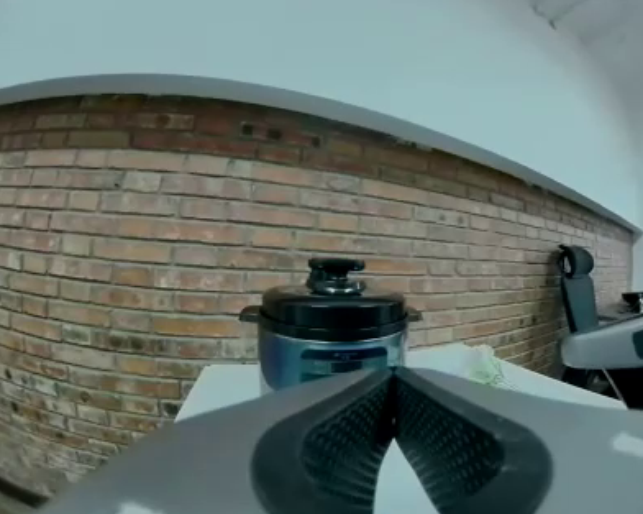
Please verify whether the lens is less than 150cm from pixel x=189, y=337. Write 1 for yes and 0 for no.
1

Say the depth of pixel x=387, y=150. Use cm. Number only.
73.3

With pixel x=399, y=41 as zero, what's the depth of pixel x=574, y=146? Use cm. Number only.
19.9

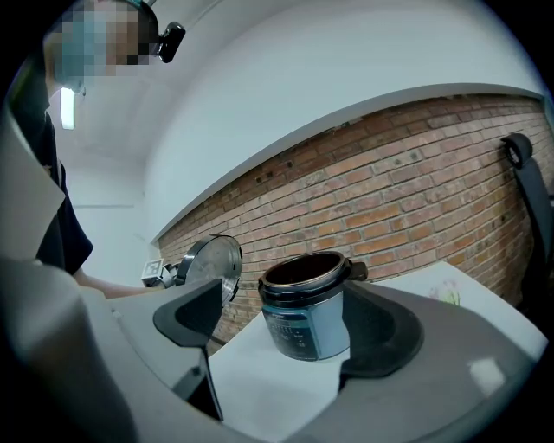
Please verify whether the lens is less than 100cm from pixel x=312, y=200. Write 1 for yes and 0 for no.
1

Say the depth of pixel x=228, y=200. Use cm. Number only.
82.1

With pixel x=329, y=124 as zero, what's the depth of pixel x=318, y=156? Use cm. Number only.
10.5

